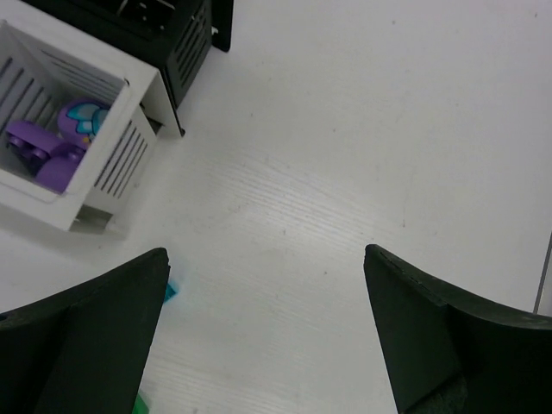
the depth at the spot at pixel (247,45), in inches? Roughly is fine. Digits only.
14

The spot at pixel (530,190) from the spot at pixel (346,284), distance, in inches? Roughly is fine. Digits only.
10

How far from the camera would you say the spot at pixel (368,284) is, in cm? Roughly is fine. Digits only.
14

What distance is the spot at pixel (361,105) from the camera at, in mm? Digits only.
368

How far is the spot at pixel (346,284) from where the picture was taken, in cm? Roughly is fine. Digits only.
34

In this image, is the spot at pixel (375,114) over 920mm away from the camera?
nope

